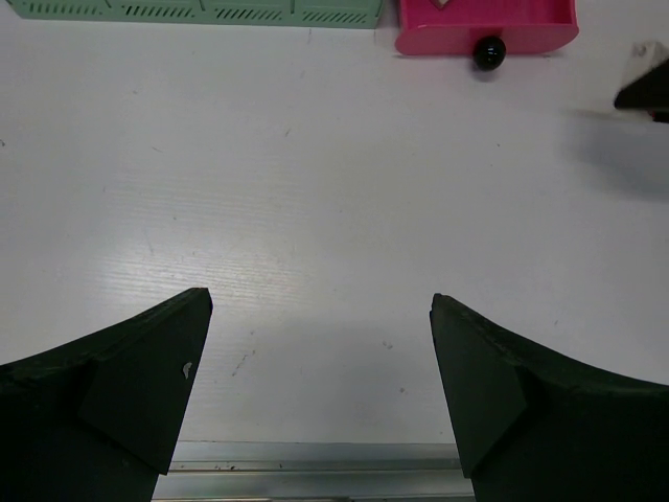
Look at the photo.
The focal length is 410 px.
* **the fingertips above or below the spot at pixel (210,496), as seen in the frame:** above
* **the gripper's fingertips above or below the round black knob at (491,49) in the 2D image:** below
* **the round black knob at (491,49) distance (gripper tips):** 34.3 cm
